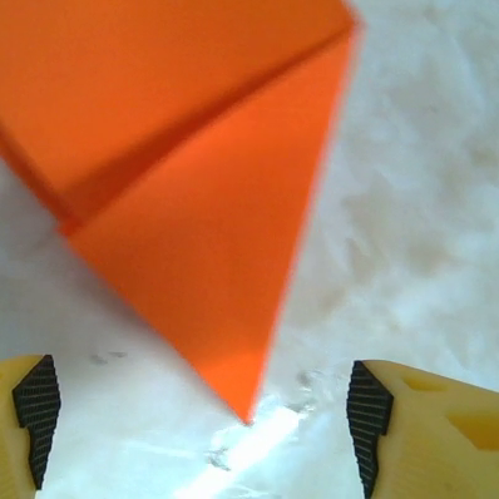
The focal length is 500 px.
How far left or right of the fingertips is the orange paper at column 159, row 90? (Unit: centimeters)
Left by 1.2 centimetres.
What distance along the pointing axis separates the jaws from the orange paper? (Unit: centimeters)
6.2 centimetres.
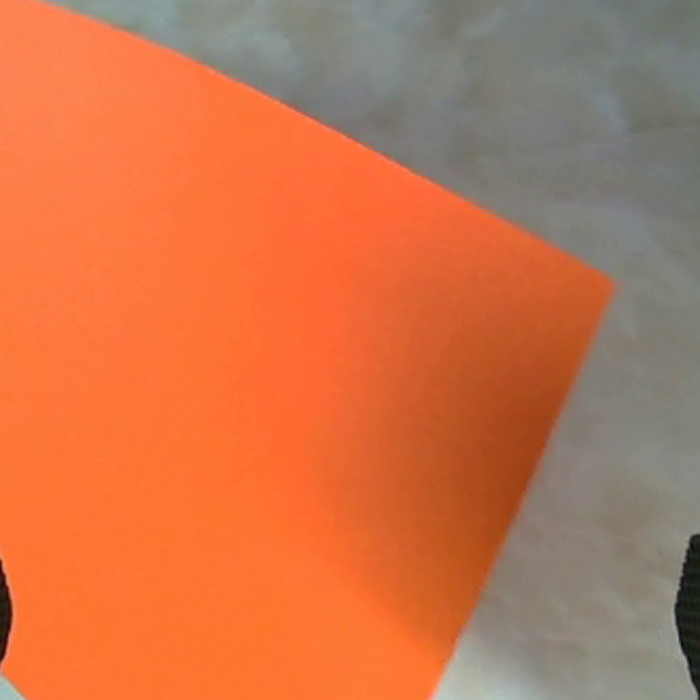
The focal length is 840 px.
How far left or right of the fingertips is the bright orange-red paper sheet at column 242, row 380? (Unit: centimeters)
Left by 1.9 centimetres.
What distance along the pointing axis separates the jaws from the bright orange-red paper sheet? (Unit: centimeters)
6.8 centimetres.
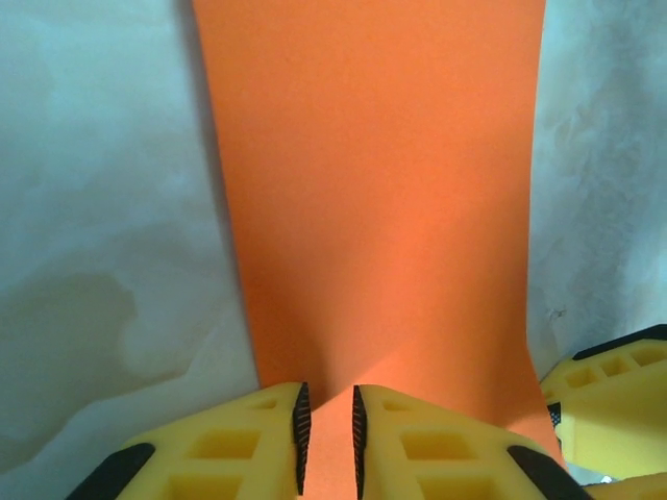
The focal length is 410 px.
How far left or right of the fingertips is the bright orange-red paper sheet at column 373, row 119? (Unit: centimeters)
Right by 0.9 centimetres.
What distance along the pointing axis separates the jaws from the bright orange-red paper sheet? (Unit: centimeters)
2.4 centimetres.
